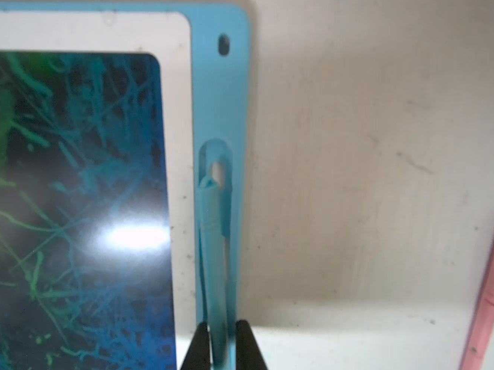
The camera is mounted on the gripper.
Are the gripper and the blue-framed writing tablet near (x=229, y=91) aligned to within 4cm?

no

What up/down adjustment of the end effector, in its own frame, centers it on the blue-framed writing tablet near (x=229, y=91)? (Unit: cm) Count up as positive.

8.1

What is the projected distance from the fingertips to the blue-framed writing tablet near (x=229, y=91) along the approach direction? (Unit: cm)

1.6

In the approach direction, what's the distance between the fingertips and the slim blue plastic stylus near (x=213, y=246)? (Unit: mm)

6

